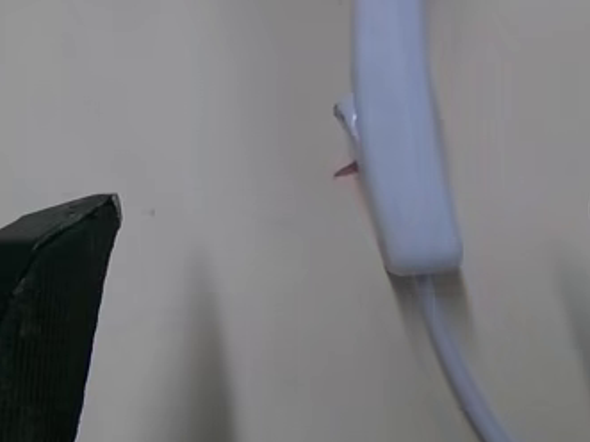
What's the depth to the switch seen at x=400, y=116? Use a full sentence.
The range from the camera to the switch seen at x=400, y=116 is 14.6 centimetres.
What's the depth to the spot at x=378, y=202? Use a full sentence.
The range from the camera to the spot at x=378, y=202 is 14.4 centimetres.
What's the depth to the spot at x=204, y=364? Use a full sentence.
The range from the camera to the spot at x=204, y=364 is 14.7 centimetres.
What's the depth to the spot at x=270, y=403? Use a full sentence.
The range from the camera to the spot at x=270, y=403 is 14.5 centimetres.
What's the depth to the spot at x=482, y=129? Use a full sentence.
The range from the camera to the spot at x=482, y=129 is 15.9 centimetres.
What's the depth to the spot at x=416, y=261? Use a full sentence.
The range from the camera to the spot at x=416, y=261 is 14.0 centimetres.
